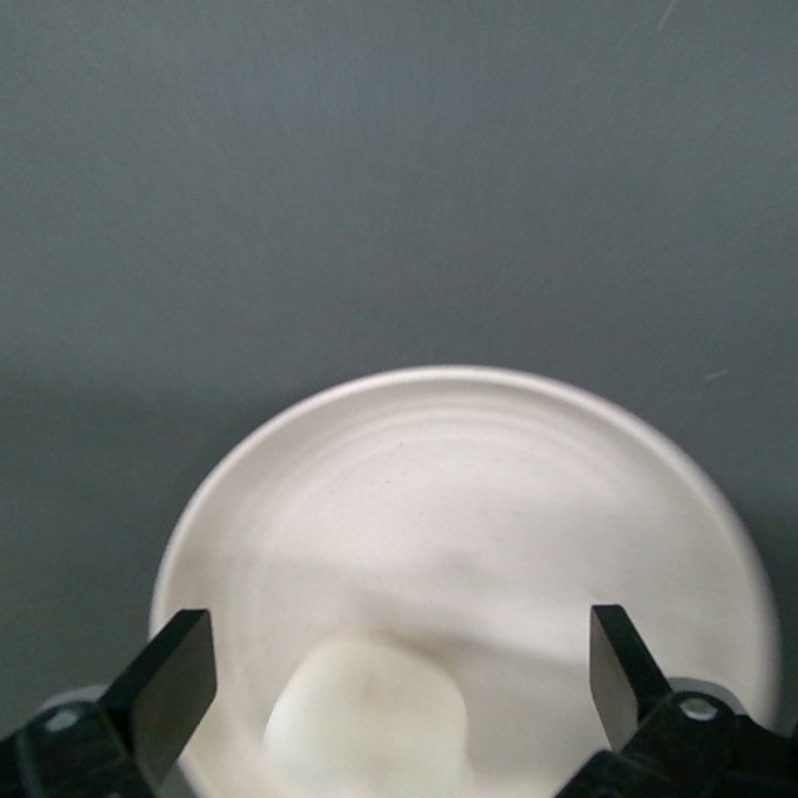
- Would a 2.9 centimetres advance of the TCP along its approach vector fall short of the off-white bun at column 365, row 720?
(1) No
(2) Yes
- (2) Yes
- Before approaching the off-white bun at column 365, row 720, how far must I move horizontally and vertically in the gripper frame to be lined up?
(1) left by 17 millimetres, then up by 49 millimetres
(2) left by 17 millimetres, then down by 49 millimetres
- (2) left by 17 millimetres, then down by 49 millimetres
